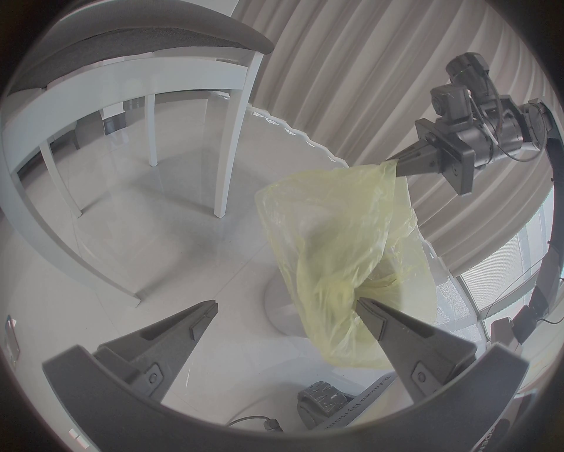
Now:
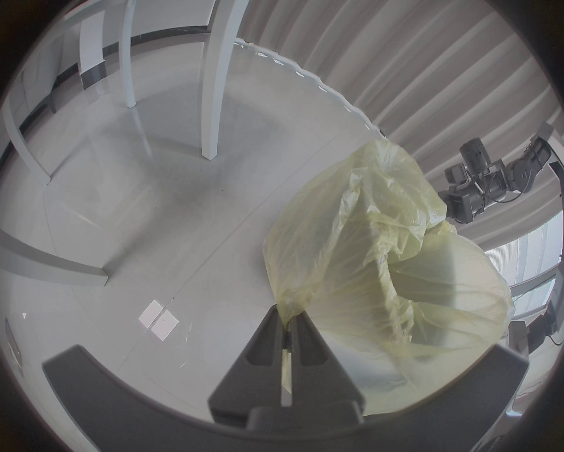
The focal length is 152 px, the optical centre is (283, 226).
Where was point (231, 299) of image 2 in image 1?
[236, 321]
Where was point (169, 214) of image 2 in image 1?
[191, 258]
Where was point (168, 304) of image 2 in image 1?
hidden
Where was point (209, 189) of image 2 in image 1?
[220, 240]
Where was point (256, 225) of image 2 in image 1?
[255, 267]
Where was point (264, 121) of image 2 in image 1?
[260, 184]
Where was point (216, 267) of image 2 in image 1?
[226, 298]
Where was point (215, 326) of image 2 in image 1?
[224, 342]
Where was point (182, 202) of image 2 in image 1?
[200, 250]
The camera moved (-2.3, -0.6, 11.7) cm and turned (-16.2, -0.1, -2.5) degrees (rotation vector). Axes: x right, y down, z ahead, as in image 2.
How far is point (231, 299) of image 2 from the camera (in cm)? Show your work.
In image 1: (236, 321)
Lens distortion: too large to triangulate
Depth ≈ 25.1 cm
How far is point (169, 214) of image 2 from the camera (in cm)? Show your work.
In image 1: (191, 258)
Lens distortion: too large to triangulate
Depth ≈ 25.3 cm
